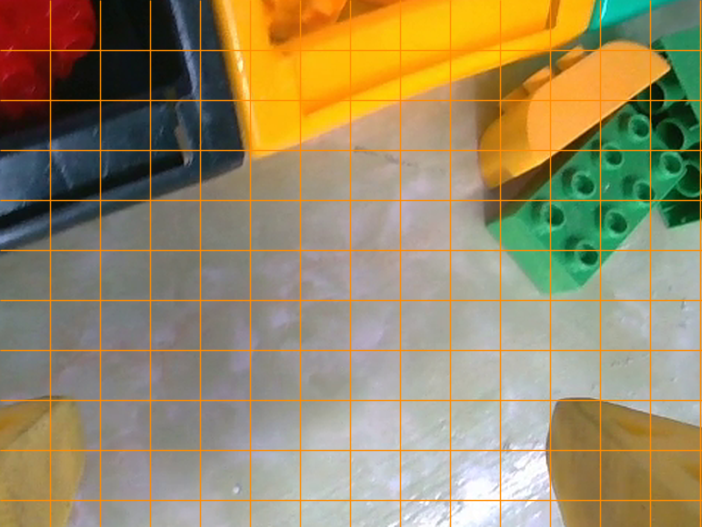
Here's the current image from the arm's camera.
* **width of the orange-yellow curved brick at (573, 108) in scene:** 20 mm
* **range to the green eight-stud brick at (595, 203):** 185 mm
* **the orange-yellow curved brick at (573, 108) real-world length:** 63 mm
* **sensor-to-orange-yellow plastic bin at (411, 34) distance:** 159 mm
